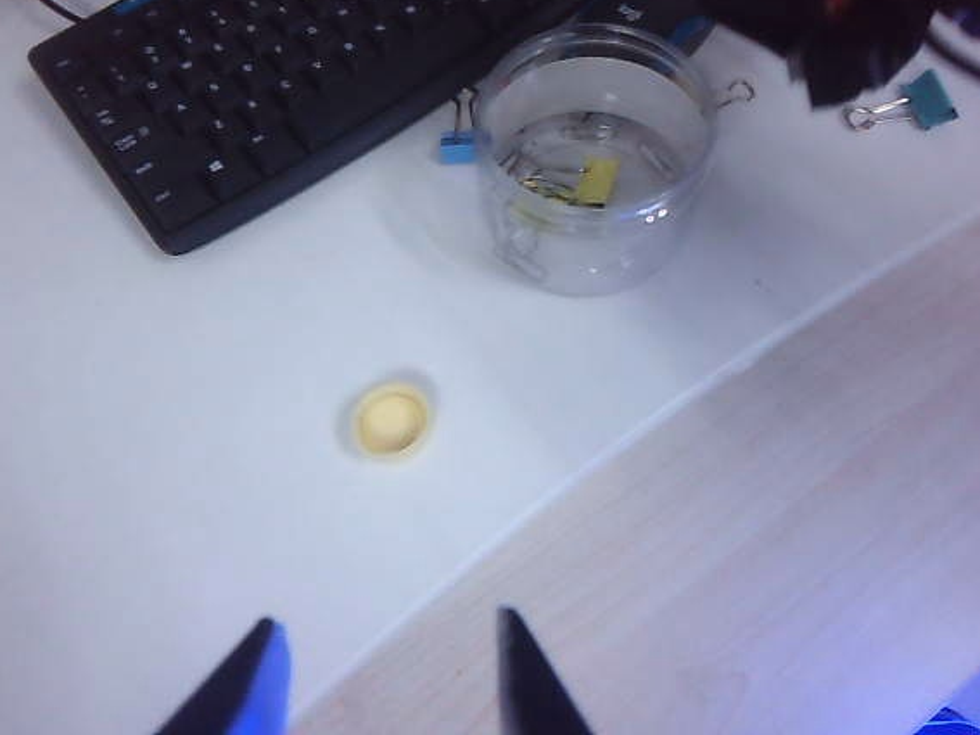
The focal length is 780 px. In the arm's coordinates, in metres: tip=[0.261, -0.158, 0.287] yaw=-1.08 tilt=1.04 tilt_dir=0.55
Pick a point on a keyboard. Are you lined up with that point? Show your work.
Keyboard: at (241, 76)
Where the gripper would land if it went straight down: (496, 733)
Gap right in the image ≈ -0.125 m
Gap up in the image ≈ 0.286 m
Image right, in the arm's axes = (cos(yaw), sin(yaw)) = (cos(-1.08), sin(-1.08)) = (0.471, -0.882)
Image up, in the arm's axes = (-sin(yaw), cos(yaw)) = (0.882, 0.471)
Move = gap right × image right + gap up × image up = -0.125 × (0.471, -0.882) + 0.286 × (0.882, 0.471) = (0.193, 0.245) m
Goal = tip + move = (0.261, -0.158) + (0.193, 0.245) = (0.454, 0.087) m
Distance to move = √(0.193² + 0.245²) = 0.312 m
Lined up (within 0.02 m)? 0.312 ≥ 0.02, so no
